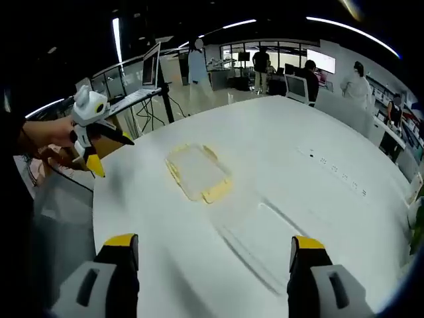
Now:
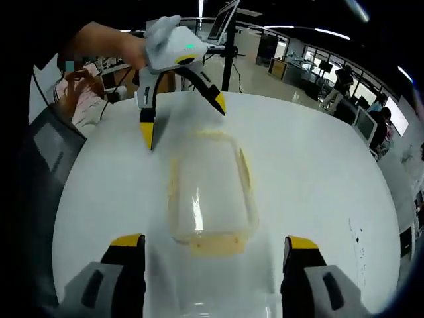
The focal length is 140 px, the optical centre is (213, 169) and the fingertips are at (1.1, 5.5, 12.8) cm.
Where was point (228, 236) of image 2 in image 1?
[220, 182]
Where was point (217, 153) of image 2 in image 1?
[191, 155]
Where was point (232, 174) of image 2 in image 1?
[205, 159]
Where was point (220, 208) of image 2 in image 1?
[208, 175]
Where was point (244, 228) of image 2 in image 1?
[225, 177]
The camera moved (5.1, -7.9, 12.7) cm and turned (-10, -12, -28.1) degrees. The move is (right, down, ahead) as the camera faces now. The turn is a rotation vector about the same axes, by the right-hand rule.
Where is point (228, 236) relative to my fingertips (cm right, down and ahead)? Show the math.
Same point in image 1: (220, 182)
Lens distortion: too large to triangulate
Depth by eye ~ 15.4 cm
Right of the camera ~ 1.8 cm
Down from the camera ~ 8.0 cm
Offset = (right, down, depth) - fingertips = (1.8, 8.0, 15.4) - (1.1, 5.5, 12.8) = (0.7, 2.5, 2.6) cm
Would the fingertips close on that exact spot? no
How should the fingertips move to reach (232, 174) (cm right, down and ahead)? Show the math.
Same point in image 1: (205, 159)
Lens distortion: small
With the camera's turn undone = (205, 159) rotated by (10, 12, 28.1) degrees = (246, 139)
Shift in y = 139 - 174 = -35 px
Pixels from centre = 139 - 169 = -30 px
Depth = (focal length * move down - pixels from centre * move ahead) / shift = (140 * (-7.9) - (-30) * 12.7) / (-35) = (-1106 - (-381)) / (-35) = -725 / (-35) = 20.7 cm
Right of the camera = (x - centre x) * depth / focal length = (232 - 213) * 20.7 / 140 = 2.8 cm
Down from the camera = (y - centre y) * depth / focal length = (174 - 169) * 20.7 / 140 = 0.7 cm
Offset = (right, down, depth) - fingertips = (2.8, 0.7, 20.7) - (1.1, 5.5, 12.8) = (1.7, -4.8, 7.9) cm
Would the fingertips close on that exact spot? no
